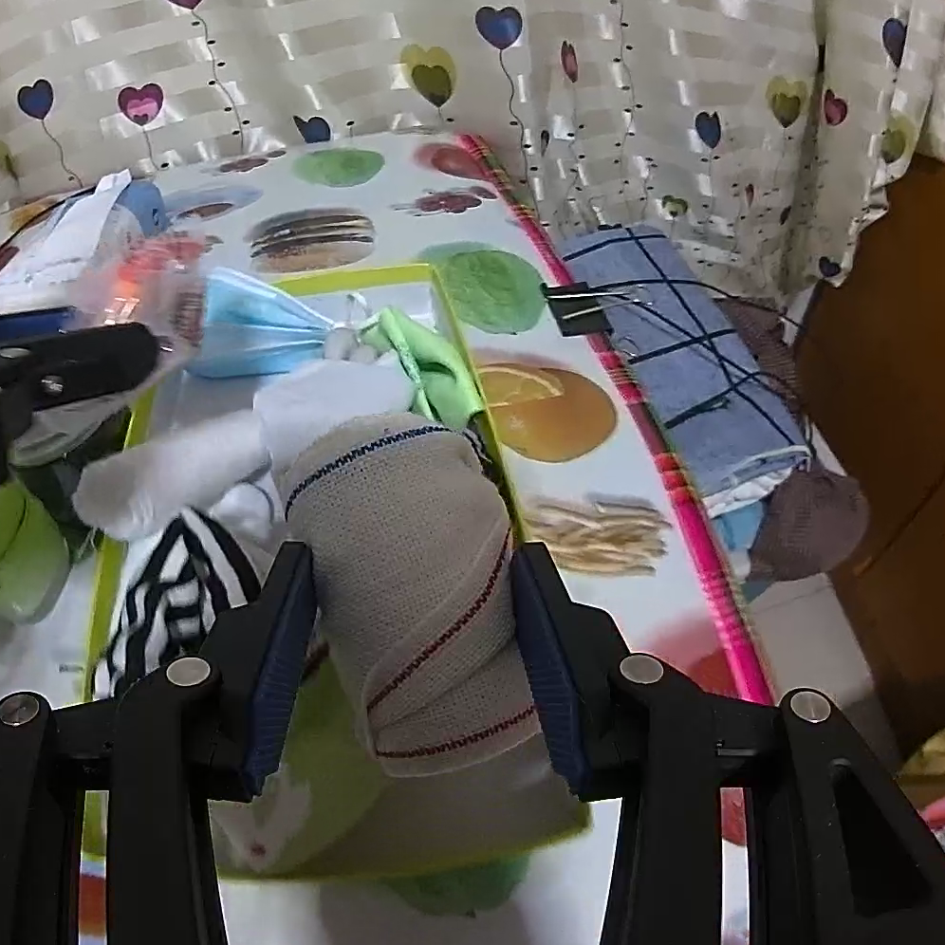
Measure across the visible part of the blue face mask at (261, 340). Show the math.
Physical span ≈ 4.6 cm
Opposite edges: (253, 375), (274, 286)
Apparent span = √((274 - 253)² + (375 - 286)²) = 91 px
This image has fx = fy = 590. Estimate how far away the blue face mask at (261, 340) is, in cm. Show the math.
Distance = focal length · physical span / apparent span = 590 · 4.6 / 91 = 29.8 cm
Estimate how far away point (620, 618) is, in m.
0.196
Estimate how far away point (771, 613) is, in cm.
78.9
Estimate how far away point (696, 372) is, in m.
0.545
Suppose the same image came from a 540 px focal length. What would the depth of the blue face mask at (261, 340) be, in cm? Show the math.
Distance = focal length · physical span / apparent span = 540 · 4.6 / 91 = 27.3 cm
